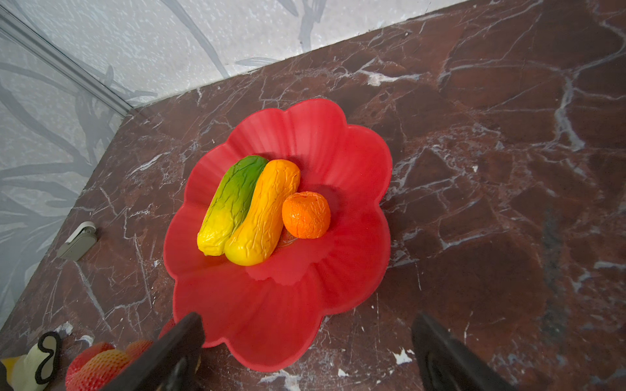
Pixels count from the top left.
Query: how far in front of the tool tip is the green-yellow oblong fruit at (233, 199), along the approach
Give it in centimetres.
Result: 15.9 centimetres
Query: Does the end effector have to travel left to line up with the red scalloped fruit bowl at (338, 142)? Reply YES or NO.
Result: NO
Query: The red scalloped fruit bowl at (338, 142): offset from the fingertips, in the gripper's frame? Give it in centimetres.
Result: 3.8 centimetres right, 2.9 centimetres up, 17.4 centimetres forward
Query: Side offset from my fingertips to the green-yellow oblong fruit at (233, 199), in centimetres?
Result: 7.7 centimetres left
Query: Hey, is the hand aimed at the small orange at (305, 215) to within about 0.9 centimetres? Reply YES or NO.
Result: NO
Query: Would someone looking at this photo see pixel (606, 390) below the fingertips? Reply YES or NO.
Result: YES
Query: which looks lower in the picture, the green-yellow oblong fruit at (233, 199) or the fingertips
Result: the fingertips
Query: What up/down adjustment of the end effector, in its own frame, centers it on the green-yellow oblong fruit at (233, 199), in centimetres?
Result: 2.7 centimetres down
